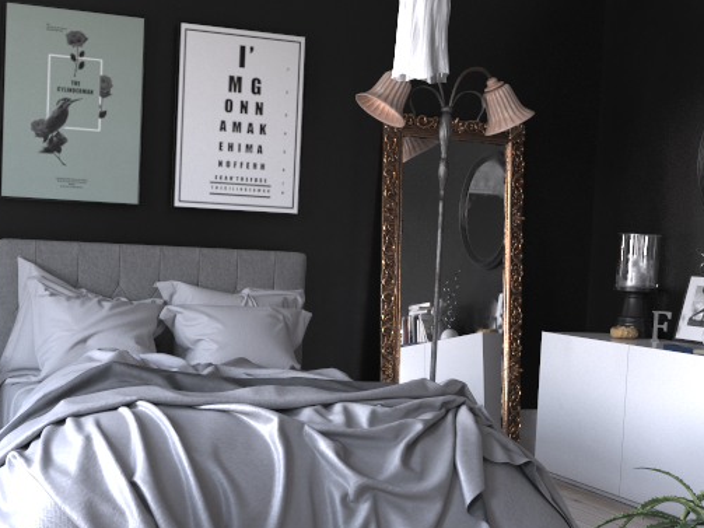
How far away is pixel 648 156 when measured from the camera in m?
7.80

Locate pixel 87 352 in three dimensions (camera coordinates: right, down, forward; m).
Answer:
(-1.35, 0.45, 6.34)

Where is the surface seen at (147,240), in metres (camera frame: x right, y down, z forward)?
(-1.19, -0.14, 7.24)

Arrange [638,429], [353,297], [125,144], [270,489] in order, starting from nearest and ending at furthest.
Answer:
[270,489], [638,429], [125,144], [353,297]

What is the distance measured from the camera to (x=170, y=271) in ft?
23.4

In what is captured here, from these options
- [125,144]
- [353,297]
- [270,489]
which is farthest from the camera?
[353,297]

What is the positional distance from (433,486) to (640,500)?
2251 millimetres

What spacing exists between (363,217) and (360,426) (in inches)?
115

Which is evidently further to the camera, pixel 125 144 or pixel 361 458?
pixel 125 144

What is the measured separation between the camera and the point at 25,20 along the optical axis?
22.7ft

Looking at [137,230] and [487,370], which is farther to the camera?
[487,370]

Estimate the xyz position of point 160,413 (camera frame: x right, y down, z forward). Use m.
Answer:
(-0.73, 0.57, 4.68)

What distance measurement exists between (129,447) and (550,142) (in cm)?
450

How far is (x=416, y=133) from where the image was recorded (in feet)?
25.6

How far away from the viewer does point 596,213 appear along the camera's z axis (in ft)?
27.3

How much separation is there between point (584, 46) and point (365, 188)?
1827mm

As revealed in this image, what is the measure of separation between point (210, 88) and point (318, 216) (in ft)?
3.30

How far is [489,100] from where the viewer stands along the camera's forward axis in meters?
7.27

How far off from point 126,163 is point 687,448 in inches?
136

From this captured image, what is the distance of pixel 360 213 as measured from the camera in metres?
7.73

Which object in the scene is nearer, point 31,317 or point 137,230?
point 31,317

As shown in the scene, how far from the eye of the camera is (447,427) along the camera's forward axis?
16.5ft

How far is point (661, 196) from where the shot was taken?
765 centimetres
